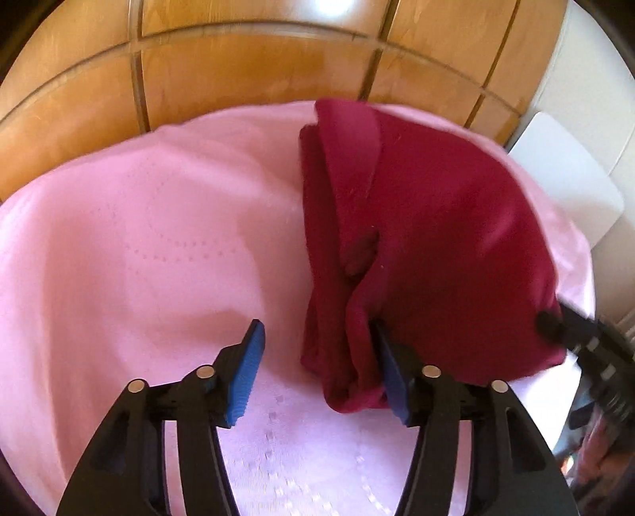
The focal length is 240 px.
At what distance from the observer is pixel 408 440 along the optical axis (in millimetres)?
106

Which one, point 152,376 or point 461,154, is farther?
point 461,154

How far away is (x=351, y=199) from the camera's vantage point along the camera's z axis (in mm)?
134

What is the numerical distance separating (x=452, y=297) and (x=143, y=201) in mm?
242

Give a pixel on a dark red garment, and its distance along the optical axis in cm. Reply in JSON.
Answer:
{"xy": [429, 238], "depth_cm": 13.2}

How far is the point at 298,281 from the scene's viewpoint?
6.15 inches

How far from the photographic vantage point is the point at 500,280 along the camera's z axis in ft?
0.40

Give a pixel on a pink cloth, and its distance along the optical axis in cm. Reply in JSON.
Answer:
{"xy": [139, 246], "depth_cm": 14.8}

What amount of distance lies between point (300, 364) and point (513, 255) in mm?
155

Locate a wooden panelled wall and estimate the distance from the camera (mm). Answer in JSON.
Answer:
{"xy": [258, 68], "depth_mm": 279}

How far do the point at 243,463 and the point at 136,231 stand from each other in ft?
0.58

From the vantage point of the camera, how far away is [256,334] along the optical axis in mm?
109

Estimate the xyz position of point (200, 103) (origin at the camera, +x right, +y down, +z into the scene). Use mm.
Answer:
(-180, -247, 281)

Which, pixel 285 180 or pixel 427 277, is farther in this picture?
pixel 285 180

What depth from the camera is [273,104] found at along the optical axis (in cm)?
34.3

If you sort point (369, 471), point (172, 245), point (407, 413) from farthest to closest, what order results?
point (172, 245) → point (369, 471) → point (407, 413)

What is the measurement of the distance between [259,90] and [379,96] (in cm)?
24.6

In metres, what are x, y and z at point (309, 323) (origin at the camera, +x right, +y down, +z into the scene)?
(-0.006, 0.032, 0.134)

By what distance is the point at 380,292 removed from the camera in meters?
0.12

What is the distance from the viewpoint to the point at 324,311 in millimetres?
118
